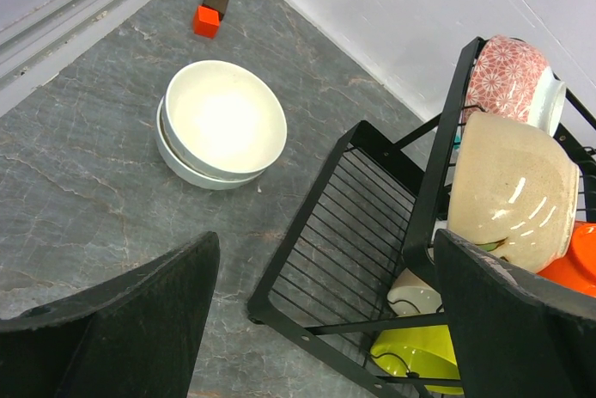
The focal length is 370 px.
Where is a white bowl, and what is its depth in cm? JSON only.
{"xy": [223, 119], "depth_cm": 34.5}
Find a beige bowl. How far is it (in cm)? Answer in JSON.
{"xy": [514, 193], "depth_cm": 20.9}
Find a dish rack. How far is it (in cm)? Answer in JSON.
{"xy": [357, 236], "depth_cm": 50.3}
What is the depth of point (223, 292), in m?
0.38
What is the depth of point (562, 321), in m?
0.07
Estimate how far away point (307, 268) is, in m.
0.44
